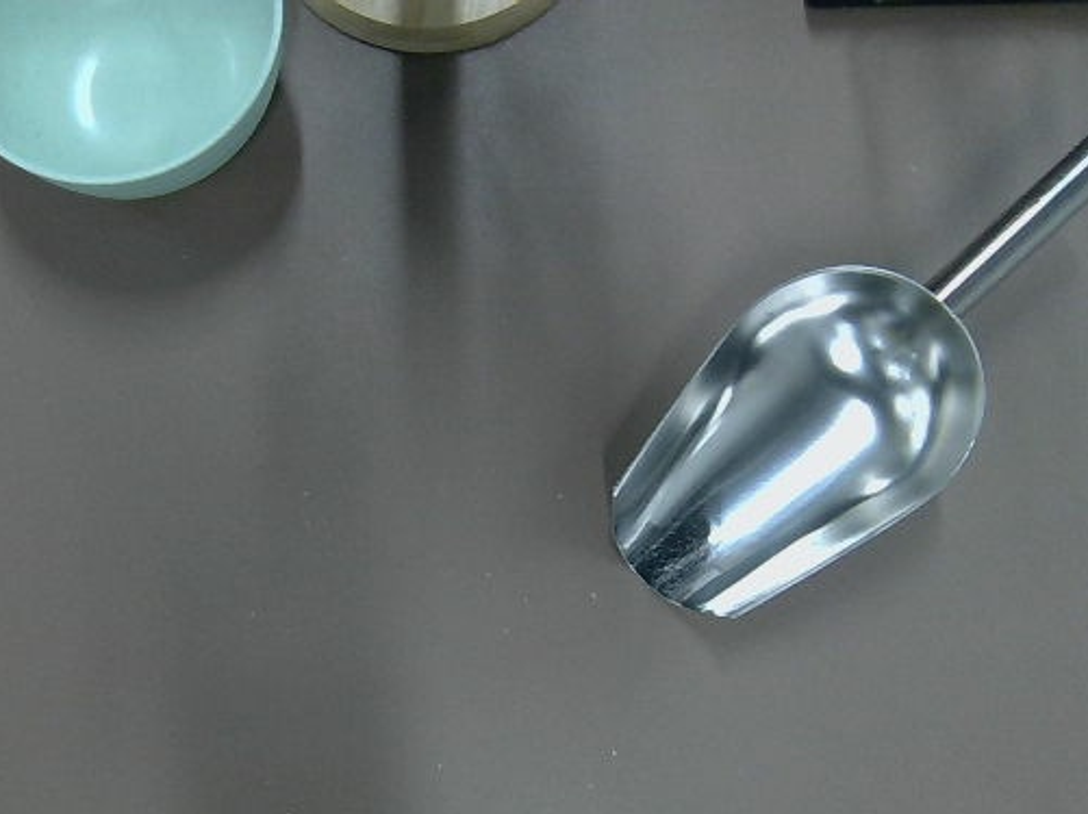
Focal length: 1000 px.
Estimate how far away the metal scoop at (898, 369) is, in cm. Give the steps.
Real span: about 8.8 cm
Edges: (833, 268), (960, 465)
Span in pixels = sqrt((960 - 833)^2 + (465 - 268)^2) = 234 px
Distance = focal length * real span / span in pixels = 1000 * 8.8 / 234 = 37.6 cm
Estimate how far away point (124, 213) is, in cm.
43.2
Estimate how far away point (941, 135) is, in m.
0.421
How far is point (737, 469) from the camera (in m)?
0.389
